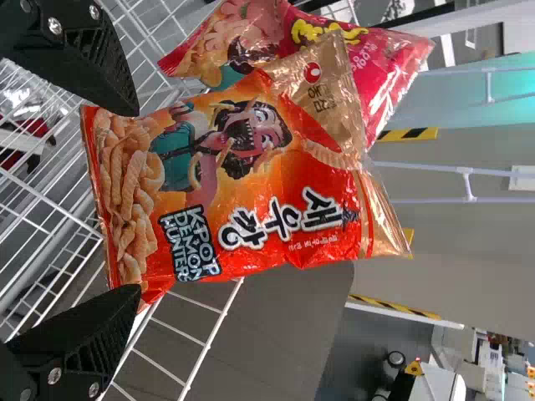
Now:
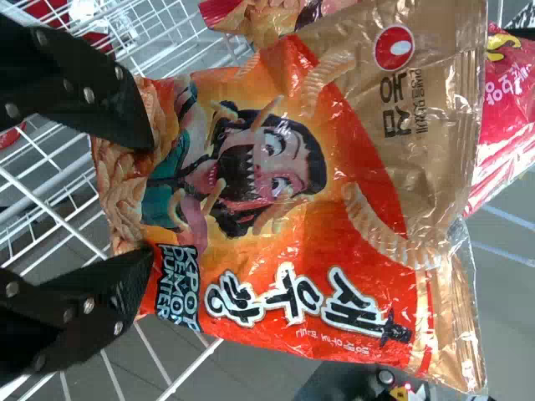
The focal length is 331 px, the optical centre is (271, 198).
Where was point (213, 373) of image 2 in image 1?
[243, 382]
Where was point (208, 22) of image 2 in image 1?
[166, 73]
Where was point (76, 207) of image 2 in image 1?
[83, 259]
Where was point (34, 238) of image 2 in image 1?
[55, 297]
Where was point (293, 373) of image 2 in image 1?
[312, 363]
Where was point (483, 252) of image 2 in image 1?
[430, 205]
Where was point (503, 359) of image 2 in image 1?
[479, 288]
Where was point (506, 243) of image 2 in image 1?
[444, 191]
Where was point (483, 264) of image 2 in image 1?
[433, 214]
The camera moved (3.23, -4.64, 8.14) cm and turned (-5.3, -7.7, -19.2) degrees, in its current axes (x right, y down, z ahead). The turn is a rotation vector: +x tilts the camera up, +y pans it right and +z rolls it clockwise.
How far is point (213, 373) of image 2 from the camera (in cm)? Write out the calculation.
Match in image 1: (243, 382)
Lens distortion: small
With the camera's turn undone = (243, 382) rotated by (5.3, 7.7, 19.2) degrees = (236, 331)
Parallax in y = 331 − 373 = -42 px
Pixels from centre = 331 − 198 = 133 px
Depth = (focal length × move down − pixels from centre × move ahead) ÷ parallax = (331 × (-4.64) − 133 × 8.14) ÷ (-42) = (-1535.84 − 1082.62) ÷ (-42) = -2618.46 ÷ (-42) = 62.3 cm
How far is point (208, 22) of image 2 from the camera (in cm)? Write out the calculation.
Match in image 1: (166, 73)
Lens distortion: small
With the camera's turn undone = (166, 73) rotated by (5.3, 7.7, 19.2) degrees = (261, 20)
Parallax in x = 261 − 208 = 53 px
Pixels from centre = 261 − 271 = -10 px
Depth = (focal length × move right − pixels from centre × move ahead) ÷ parallax = (331 × 3.23 − (-10) × 8.14) ÷ 53 = (1069.13 − (-81.4)) ÷ 53 = 1150.53 ÷ 53 = 21.7 cm
